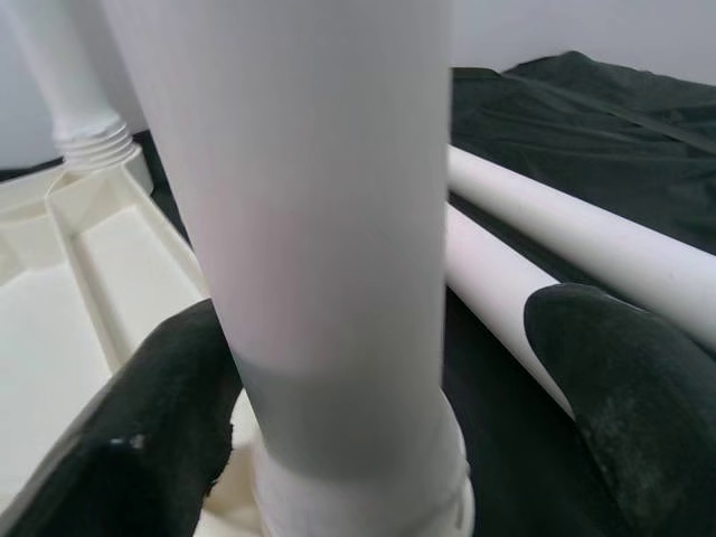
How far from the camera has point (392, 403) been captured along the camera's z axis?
0.07 metres

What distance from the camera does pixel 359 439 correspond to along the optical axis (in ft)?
0.24

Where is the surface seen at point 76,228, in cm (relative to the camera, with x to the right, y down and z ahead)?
(-17.8, -2.2, 28.3)

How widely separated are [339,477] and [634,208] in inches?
8.82

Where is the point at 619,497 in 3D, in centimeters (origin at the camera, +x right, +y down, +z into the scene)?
(3.9, 3.5, 6.6)

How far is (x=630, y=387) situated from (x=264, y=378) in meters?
0.06

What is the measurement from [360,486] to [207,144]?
0.203 ft

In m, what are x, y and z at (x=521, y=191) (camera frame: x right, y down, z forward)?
(0.087, -0.039, 0.239)

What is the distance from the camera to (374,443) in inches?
2.90

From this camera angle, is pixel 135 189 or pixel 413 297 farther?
pixel 135 189

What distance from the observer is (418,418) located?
75 mm

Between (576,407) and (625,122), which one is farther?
(625,122)

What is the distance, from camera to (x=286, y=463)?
8.3 centimetres

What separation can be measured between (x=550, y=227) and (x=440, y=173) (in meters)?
0.17

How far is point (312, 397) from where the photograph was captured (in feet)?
0.22

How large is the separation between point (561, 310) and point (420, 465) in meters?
0.04

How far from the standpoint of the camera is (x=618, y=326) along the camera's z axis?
7.2 centimetres

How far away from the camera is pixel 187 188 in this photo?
61mm

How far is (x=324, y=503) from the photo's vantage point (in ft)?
0.27

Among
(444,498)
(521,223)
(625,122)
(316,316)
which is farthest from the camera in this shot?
(625,122)

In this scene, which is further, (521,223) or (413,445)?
(521,223)

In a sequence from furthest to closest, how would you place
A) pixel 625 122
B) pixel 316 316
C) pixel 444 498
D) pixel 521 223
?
1. pixel 625 122
2. pixel 521 223
3. pixel 444 498
4. pixel 316 316
